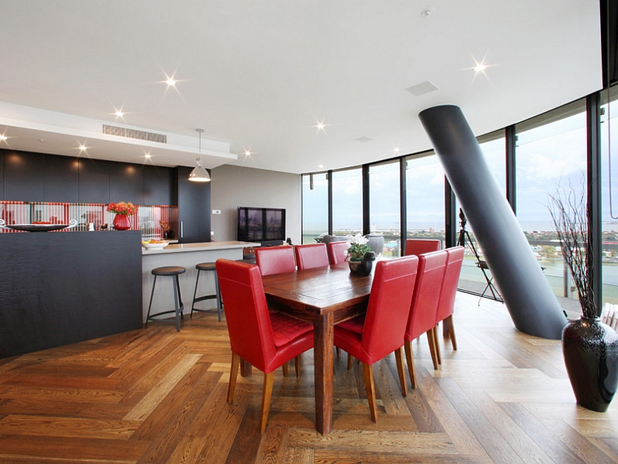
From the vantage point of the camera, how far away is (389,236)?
20.9ft

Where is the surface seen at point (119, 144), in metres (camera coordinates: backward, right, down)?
(-4.14, -2.95, -1.35)

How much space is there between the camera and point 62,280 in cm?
271

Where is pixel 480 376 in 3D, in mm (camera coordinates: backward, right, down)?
(-2292, 1403, 1182)

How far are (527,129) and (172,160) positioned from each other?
583 centimetres

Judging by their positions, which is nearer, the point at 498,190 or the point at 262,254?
the point at 262,254

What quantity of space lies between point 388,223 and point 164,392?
5.44 metres

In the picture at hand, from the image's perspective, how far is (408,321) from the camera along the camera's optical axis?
2.11 meters

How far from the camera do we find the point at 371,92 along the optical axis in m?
3.12

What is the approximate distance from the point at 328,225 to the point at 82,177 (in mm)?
5712

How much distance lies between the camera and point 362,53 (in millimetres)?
2381

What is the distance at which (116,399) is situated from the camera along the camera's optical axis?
6.19ft

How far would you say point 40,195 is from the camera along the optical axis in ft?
14.6

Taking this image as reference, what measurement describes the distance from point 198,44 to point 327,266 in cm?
241

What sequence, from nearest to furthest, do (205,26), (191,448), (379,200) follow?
1. (191,448)
2. (205,26)
3. (379,200)

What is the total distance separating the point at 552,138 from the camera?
369 cm

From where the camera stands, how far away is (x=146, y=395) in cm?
195

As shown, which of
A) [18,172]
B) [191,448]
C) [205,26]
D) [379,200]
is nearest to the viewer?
[191,448]

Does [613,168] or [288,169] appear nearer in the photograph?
[613,168]

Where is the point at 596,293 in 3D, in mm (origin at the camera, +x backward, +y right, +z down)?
(-3169, 3203, 684)

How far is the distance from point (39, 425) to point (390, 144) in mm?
5531

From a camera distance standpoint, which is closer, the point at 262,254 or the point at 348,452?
the point at 348,452

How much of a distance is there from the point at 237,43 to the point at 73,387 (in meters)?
2.99
